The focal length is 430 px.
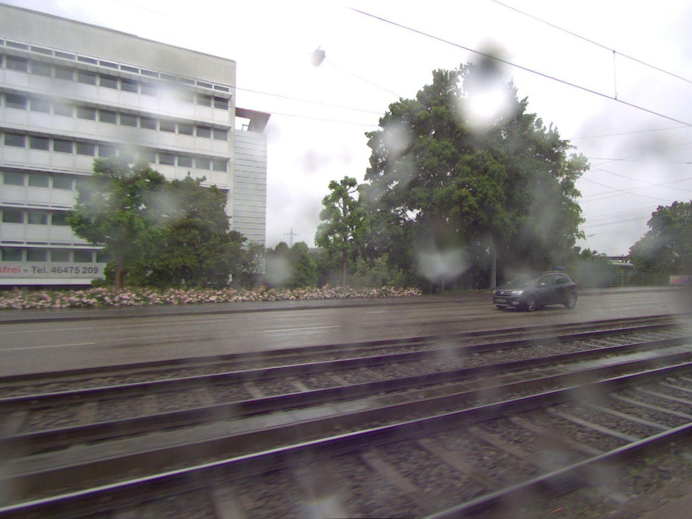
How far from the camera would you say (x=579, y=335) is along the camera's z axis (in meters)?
10.3

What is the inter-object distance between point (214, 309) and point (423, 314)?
8181mm

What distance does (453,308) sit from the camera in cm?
1688

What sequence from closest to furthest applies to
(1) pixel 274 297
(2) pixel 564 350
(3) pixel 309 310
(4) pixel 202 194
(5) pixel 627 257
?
(2) pixel 564 350, (3) pixel 309 310, (1) pixel 274 297, (4) pixel 202 194, (5) pixel 627 257

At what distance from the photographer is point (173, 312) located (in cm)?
1619

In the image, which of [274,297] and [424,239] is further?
[424,239]

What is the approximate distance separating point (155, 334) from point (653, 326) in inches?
536

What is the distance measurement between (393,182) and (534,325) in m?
19.2

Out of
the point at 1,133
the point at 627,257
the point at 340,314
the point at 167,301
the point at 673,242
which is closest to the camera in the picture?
the point at 340,314

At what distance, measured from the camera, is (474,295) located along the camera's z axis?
23307 millimetres

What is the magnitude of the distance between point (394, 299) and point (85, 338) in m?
13.7

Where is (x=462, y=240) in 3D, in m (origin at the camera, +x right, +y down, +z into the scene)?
(7.31, -1.16, 26.18)

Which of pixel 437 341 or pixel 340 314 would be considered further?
pixel 340 314

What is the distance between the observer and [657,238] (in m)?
58.7

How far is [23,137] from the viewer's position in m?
42.2

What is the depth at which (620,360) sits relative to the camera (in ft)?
23.6

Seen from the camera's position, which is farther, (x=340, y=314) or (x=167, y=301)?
(x=167, y=301)

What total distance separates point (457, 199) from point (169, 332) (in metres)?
18.6

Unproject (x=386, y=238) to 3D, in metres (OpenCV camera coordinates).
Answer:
(2.67, -1.32, 27.48)

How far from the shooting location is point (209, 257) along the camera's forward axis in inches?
1247

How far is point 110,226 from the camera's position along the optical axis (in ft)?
61.1

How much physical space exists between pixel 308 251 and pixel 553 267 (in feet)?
167

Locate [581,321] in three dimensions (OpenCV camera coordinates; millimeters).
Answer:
(6900, 1743, 11992)
